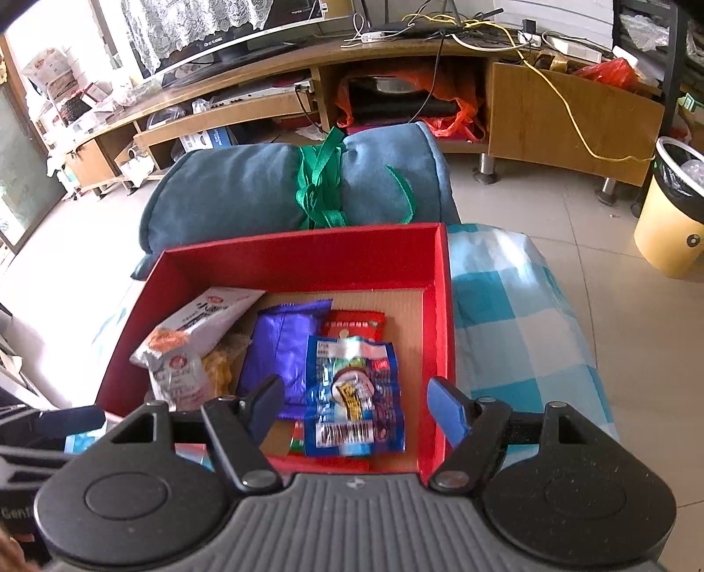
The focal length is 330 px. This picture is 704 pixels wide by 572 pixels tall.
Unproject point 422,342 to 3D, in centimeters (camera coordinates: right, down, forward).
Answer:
(5.3, 2.9, 25.8)

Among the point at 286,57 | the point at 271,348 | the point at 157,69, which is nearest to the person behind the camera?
the point at 271,348

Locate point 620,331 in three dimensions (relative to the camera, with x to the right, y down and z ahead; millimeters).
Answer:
(531, 50, 500)

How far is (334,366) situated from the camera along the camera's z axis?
0.766 feet

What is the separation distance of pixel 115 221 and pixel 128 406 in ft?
4.25

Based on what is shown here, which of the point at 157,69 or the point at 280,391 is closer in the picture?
the point at 280,391

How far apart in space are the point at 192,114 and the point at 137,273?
0.75 metres

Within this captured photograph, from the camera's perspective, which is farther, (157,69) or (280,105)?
(157,69)

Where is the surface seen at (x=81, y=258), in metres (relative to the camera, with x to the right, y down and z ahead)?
(-1.175, -0.205, 1.031)

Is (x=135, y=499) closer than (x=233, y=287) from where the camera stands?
Yes

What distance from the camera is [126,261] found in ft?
2.95

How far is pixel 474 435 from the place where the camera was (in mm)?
72

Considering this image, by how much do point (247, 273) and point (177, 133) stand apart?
2.686 feet

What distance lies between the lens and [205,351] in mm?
254

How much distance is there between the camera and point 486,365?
0.781 feet

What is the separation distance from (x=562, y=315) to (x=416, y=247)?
0.473 feet

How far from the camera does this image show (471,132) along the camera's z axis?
2.234 feet

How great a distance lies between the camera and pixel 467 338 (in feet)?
0.83

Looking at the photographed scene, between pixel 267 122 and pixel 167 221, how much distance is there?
801mm

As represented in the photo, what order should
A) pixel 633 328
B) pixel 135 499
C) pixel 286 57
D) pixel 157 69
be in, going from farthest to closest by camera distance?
1. pixel 157 69
2. pixel 286 57
3. pixel 633 328
4. pixel 135 499

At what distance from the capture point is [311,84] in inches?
24.88

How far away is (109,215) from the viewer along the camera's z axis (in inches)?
46.17

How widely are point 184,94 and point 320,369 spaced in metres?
0.86
